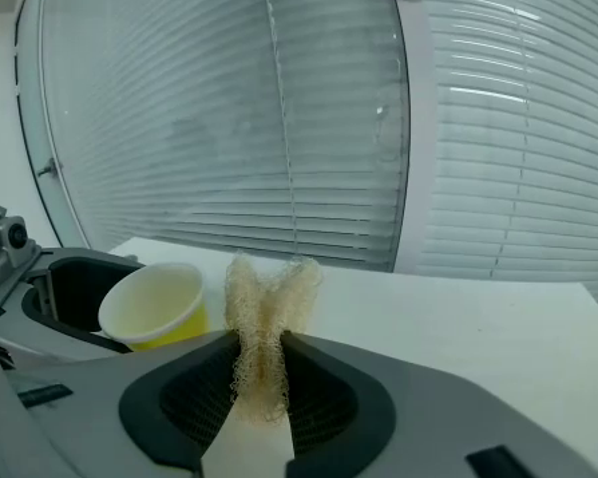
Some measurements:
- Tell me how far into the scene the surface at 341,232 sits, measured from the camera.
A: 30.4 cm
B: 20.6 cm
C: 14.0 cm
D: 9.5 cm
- A
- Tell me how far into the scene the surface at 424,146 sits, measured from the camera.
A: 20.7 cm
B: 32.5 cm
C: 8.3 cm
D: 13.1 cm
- A
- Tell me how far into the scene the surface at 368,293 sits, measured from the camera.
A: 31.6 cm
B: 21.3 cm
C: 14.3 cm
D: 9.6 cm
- B
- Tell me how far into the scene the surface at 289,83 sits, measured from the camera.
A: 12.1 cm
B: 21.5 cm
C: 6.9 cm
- B
